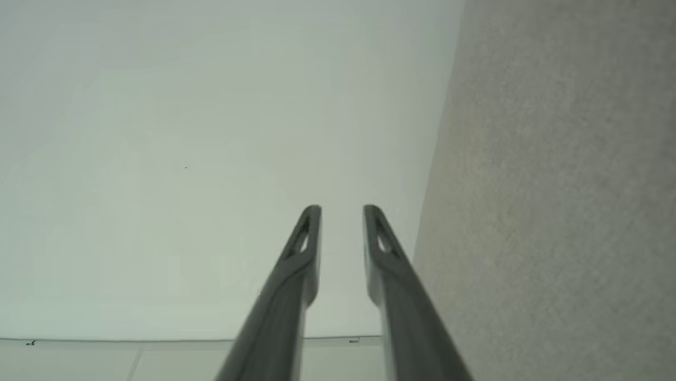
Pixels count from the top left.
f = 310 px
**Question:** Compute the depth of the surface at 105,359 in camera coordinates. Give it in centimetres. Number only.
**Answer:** 81.3

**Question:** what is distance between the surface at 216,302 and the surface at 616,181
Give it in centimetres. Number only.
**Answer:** 91.1

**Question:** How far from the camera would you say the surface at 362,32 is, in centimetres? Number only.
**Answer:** 53.3

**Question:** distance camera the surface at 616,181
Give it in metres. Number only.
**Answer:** 0.139

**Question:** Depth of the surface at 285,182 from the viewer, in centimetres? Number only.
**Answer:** 69.9

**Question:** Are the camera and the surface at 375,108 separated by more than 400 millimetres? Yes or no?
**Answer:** Yes.

